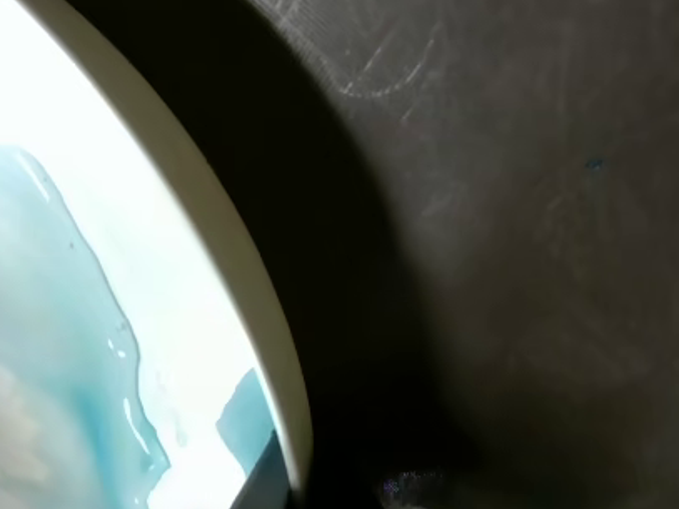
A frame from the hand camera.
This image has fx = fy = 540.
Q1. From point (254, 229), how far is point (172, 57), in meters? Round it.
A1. Roughly 0.03 m.

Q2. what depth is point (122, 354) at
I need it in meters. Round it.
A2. Roughly 0.11 m.

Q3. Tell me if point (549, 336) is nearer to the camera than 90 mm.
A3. Yes.

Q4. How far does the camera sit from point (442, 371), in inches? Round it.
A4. Roughly 3 in.

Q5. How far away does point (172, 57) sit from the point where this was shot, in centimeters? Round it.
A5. Roughly 8 cm.

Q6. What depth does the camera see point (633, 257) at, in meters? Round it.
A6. Roughly 0.06 m.

